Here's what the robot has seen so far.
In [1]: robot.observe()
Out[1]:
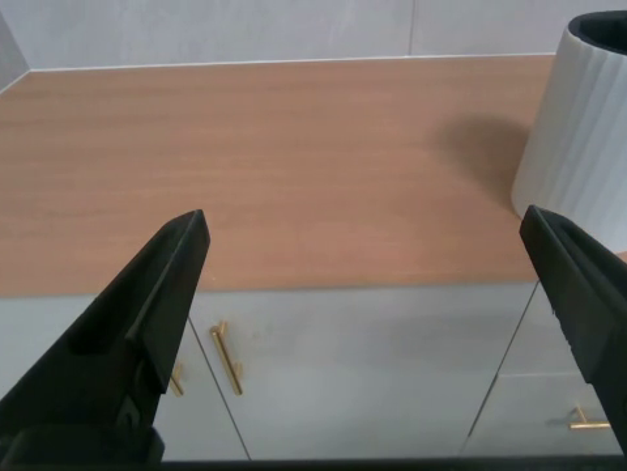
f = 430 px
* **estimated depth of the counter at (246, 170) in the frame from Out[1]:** 0.589 metres
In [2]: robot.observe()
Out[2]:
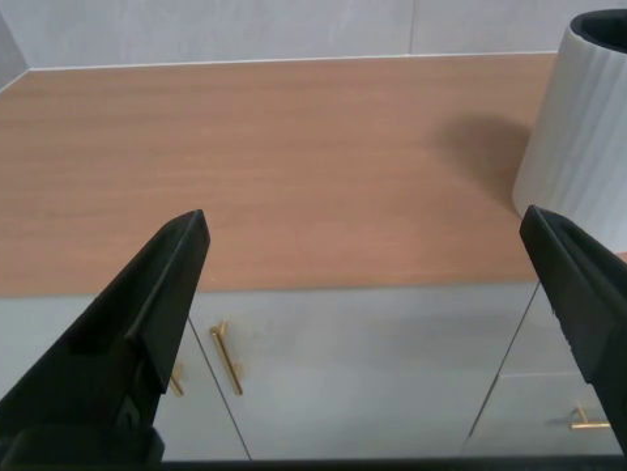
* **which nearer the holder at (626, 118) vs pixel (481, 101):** the holder at (626, 118)
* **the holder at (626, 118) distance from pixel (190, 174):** 0.495 metres
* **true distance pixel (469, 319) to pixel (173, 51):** 0.773 metres
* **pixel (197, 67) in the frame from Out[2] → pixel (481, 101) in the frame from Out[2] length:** 0.561 metres
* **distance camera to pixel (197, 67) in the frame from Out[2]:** 0.886 metres
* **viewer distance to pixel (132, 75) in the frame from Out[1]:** 0.878 metres
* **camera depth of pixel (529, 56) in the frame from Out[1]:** 0.886 metres
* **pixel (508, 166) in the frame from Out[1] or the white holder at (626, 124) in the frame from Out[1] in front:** the white holder at (626, 124) in the frame from Out[1]
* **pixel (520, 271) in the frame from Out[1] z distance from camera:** 0.430 metres
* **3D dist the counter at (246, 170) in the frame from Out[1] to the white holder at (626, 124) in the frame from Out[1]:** 0.432 metres
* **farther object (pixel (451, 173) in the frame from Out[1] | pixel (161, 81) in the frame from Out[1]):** pixel (161, 81) in the frame from Out[1]
